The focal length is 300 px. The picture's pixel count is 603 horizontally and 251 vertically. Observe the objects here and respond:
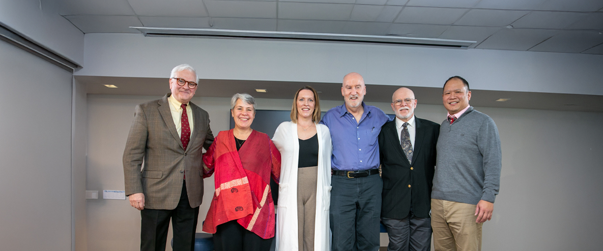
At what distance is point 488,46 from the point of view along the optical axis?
3.55 m

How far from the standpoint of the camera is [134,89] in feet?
12.9

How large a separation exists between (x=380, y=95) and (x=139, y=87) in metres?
3.06

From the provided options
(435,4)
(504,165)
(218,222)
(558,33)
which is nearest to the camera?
(218,222)

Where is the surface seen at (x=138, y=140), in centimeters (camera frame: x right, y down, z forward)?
(-112, 10, 209)

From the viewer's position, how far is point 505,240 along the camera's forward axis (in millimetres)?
4504

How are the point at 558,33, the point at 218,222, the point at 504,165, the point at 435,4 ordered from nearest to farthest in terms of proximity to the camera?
the point at 218,222 → the point at 435,4 → the point at 558,33 → the point at 504,165

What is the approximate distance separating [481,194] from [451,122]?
0.56 meters

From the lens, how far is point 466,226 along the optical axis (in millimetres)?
2140

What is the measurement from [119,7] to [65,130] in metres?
1.45

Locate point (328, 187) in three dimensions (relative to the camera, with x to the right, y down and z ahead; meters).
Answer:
(0.20, 0.45, 2.21)

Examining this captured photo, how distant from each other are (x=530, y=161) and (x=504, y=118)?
2.51ft

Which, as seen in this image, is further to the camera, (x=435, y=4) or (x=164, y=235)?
(x=435, y=4)

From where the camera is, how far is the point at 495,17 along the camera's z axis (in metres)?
2.86

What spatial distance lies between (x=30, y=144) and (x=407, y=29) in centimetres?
372

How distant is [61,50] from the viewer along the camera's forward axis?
2949 mm

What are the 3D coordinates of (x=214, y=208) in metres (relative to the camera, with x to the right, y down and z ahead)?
(-0.61, 0.58, 2.13)

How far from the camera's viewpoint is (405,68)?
3507 mm

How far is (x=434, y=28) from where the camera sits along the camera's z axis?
10.3 feet

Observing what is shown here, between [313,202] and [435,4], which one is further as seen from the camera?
[435,4]

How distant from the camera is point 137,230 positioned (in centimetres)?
415

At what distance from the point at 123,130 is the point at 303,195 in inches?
126
